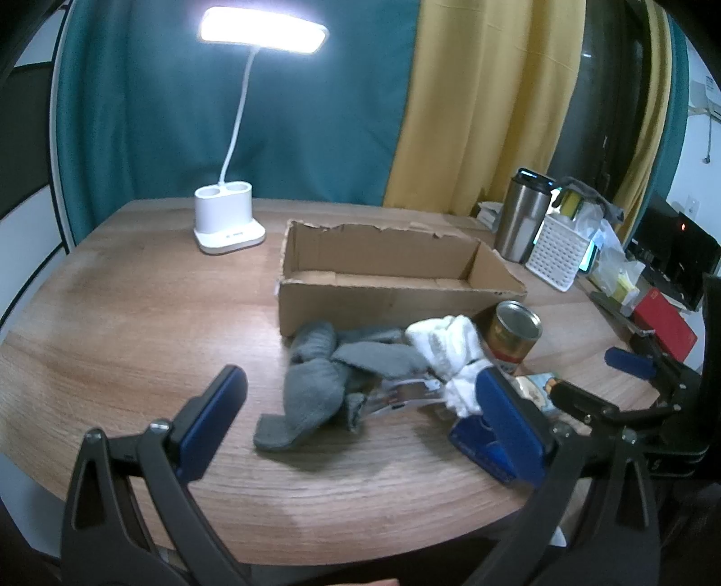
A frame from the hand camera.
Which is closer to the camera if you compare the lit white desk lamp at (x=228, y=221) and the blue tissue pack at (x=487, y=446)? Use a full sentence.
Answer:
Of the lit white desk lamp at (x=228, y=221) and the blue tissue pack at (x=487, y=446), nearest the camera position is the blue tissue pack.
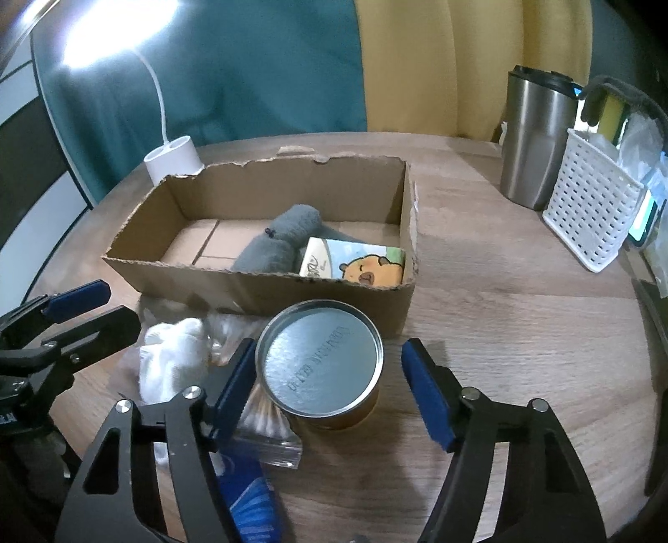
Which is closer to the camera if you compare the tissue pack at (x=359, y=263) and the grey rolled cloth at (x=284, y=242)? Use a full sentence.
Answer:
Of the tissue pack at (x=359, y=263) and the grey rolled cloth at (x=284, y=242), nearest the camera position is the tissue pack.
